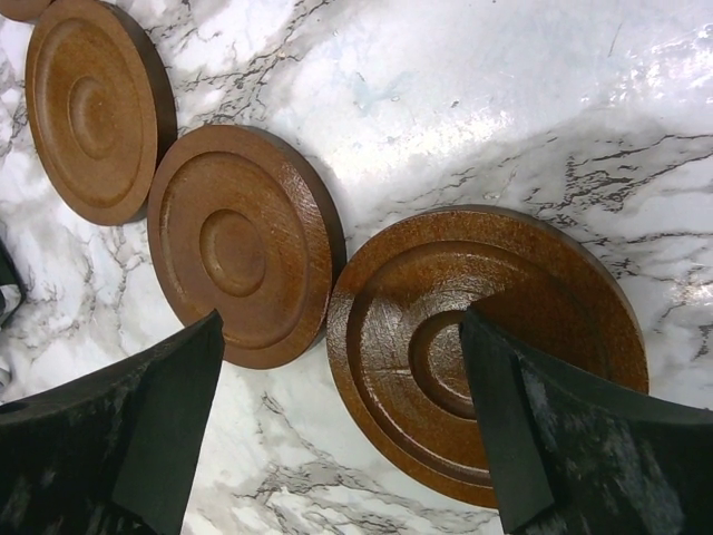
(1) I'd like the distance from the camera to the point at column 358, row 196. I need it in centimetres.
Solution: That's 17 cm.
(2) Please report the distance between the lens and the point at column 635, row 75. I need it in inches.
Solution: Maybe 5 in.
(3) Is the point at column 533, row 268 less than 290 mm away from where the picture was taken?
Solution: Yes.
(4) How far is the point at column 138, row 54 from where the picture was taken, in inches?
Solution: 8 in, roughly.
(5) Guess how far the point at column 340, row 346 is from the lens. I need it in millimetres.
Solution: The depth is 171 mm.
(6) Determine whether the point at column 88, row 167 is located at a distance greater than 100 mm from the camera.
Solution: Yes.
